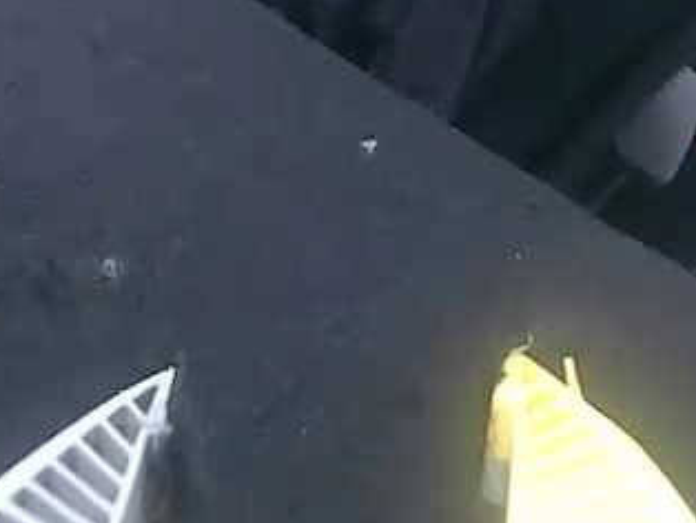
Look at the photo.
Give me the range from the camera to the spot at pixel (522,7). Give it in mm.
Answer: 557
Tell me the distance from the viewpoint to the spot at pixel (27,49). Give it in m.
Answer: 0.366
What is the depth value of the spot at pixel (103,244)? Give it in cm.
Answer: 30.6
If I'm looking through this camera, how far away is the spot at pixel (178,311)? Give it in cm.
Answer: 30.0
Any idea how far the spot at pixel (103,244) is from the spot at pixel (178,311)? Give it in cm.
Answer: 3.2
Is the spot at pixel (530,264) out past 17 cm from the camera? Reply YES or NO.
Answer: YES
